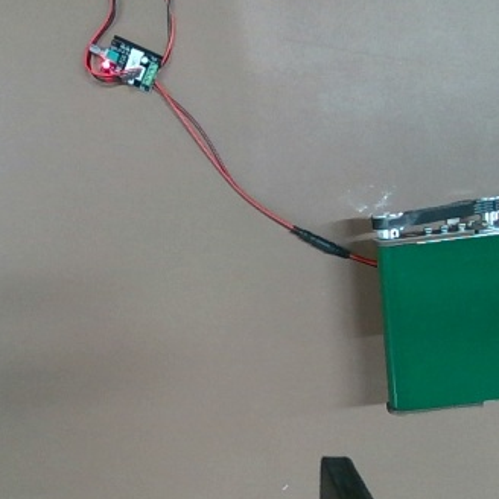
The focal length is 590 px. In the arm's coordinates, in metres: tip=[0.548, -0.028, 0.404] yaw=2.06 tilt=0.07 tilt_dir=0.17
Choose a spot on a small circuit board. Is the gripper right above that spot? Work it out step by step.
Small circuit board: at (133, 61)
Going straight down, the gripper lands at: (186, 247)
Gap right in the picture ≈ -0.045 m
Gap up in the picture ≈ 0.173 m
Picture right, in the arm's axes = (cos(yaw), sin(yaw)) = (cos(2.06), sin(2.06)) = (-0.470, 0.883)
Picture up, in the arm's axes = (-sin(yaw), cos(yaw)) = (-0.883, -0.470)
Move = gap right * picture right + gap up * picture up = -0.045 * (-0.470, 0.883) + 0.173 * (-0.883, -0.470) = (-0.132, -0.121) m
Target = tip + move = (0.548, -0.028) + (-0.132, -0.121) = (0.416, -0.149) m
Distance to move = sqrt((-0.132)^2 + (-0.121)^2) = 0.179 m
Lined up (within 0.02 m)? 0.179 >= 0.02, so no
